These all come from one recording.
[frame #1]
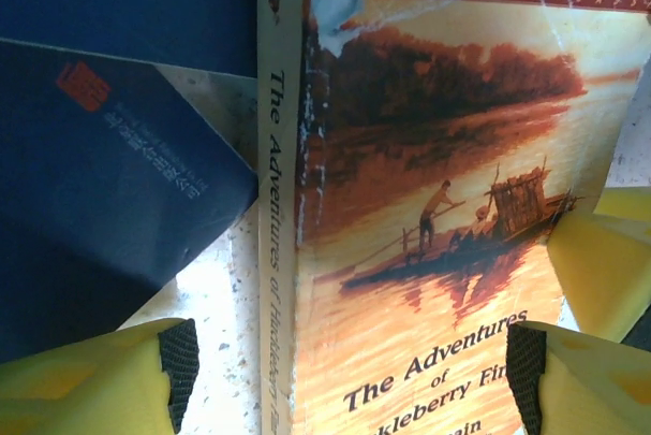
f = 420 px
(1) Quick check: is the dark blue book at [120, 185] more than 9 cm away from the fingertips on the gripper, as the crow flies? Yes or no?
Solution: no
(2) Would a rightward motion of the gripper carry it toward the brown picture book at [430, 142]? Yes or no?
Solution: yes
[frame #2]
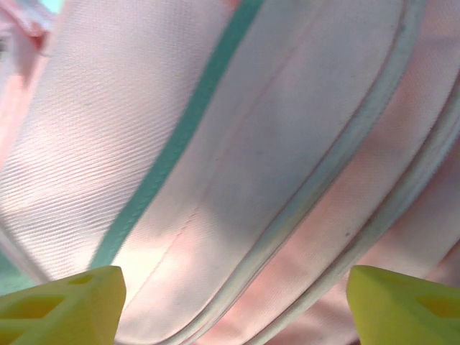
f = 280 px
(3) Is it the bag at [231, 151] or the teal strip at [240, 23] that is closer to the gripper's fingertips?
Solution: the bag
